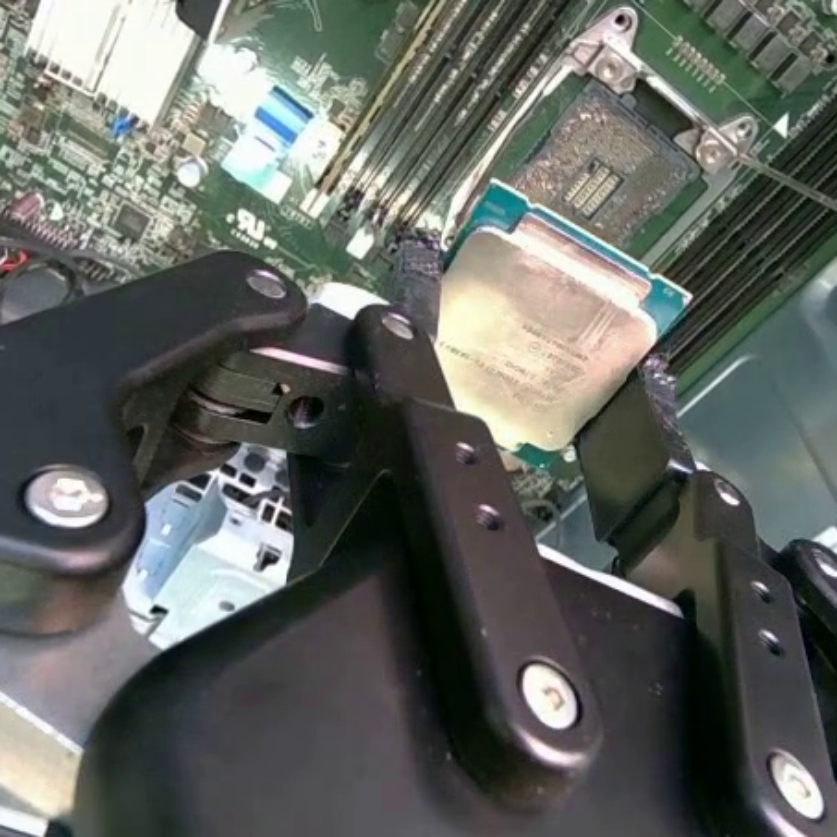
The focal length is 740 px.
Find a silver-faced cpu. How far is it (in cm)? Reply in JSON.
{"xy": [555, 342], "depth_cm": 14.3}
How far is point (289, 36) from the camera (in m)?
0.237
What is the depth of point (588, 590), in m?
0.088
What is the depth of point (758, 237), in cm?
26.8
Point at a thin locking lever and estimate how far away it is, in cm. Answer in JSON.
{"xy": [795, 183], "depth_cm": 25.5}
